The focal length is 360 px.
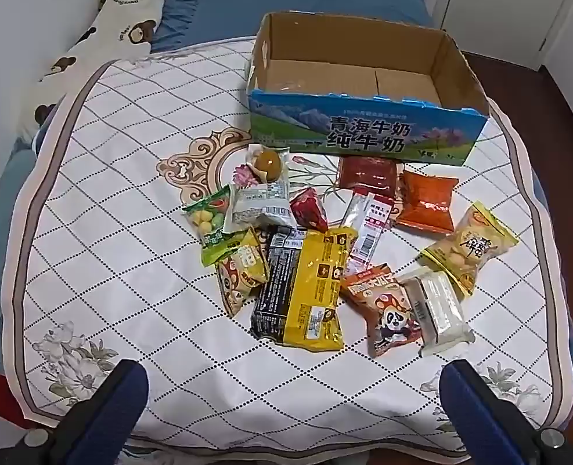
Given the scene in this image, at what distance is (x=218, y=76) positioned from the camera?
0.512m

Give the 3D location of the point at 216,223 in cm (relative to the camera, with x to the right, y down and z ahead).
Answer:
(-7.6, -1.0, 38.8)

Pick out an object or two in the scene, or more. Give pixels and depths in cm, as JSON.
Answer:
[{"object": "orange packet", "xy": [426, 204], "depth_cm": 42.0}, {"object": "quilted bedspread", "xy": [104, 236], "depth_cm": 37.4}, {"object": "long yellow packet", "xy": [317, 288], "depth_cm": 35.7}, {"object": "panda packet", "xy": [385, 314], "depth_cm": 36.0}, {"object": "white packet", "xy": [438, 311], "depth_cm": 36.2}, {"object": "bear-print pillow", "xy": [115, 21], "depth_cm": 117.4}]

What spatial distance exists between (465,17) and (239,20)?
1354mm

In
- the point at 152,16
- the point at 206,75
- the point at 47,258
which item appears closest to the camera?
the point at 47,258

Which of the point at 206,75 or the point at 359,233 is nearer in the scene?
the point at 359,233

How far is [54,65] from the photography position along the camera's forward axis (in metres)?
1.034

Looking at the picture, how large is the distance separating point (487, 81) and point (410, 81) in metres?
1.625

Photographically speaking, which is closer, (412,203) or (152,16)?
(412,203)

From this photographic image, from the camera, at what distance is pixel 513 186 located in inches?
19.43

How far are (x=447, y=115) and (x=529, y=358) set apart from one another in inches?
12.93

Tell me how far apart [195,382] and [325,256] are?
0.189m

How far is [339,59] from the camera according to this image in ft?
1.959

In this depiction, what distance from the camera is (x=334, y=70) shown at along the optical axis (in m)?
0.593

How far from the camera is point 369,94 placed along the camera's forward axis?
1.842ft

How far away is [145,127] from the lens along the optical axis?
447mm

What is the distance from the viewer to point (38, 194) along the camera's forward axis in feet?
1.236

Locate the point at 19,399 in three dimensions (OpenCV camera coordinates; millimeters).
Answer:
(-347, 207, 328)
